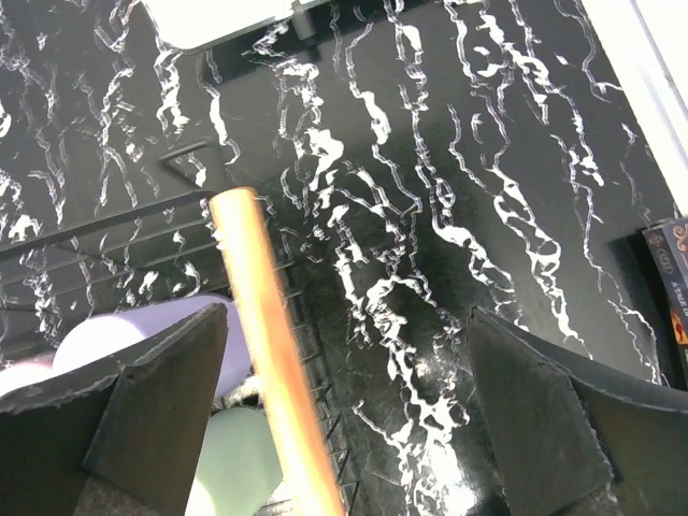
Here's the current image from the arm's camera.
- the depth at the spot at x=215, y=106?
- 40.3 centimetres.
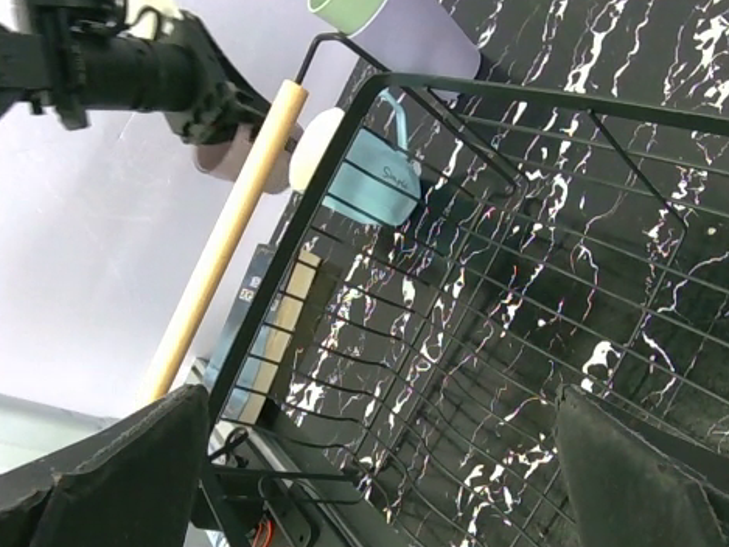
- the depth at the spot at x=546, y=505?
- 37.6 centimetres.
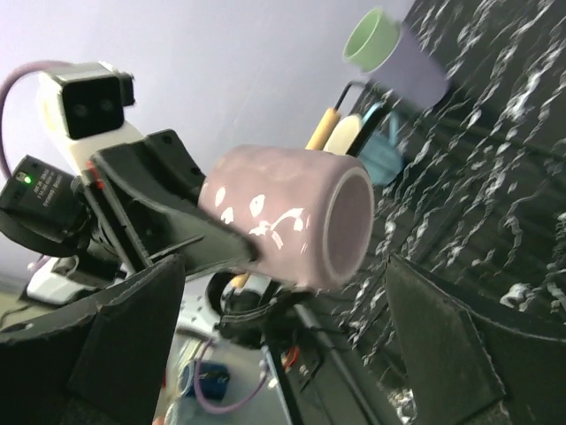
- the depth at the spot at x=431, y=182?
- 50.0 centimetres.
